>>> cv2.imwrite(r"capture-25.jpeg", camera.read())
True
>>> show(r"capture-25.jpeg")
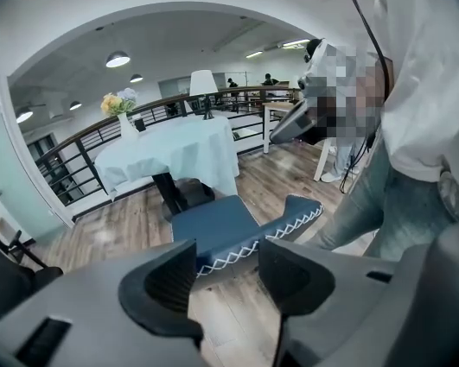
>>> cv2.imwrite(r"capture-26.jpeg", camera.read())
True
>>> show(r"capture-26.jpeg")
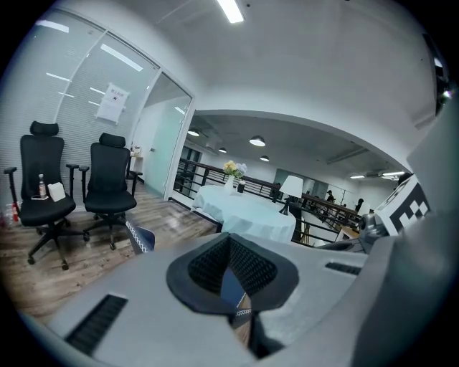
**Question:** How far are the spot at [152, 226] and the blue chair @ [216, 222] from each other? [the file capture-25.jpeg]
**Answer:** 33.7 in

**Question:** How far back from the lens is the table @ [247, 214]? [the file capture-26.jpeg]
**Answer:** 26.8 in

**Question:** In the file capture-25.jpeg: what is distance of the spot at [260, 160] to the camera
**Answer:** 72.3 in

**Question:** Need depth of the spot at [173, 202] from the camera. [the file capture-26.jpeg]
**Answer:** 86.5 in

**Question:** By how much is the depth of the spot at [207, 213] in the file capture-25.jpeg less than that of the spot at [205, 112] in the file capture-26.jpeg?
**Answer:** 58.3 in

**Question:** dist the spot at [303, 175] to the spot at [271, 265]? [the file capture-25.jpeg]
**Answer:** 64.1 in

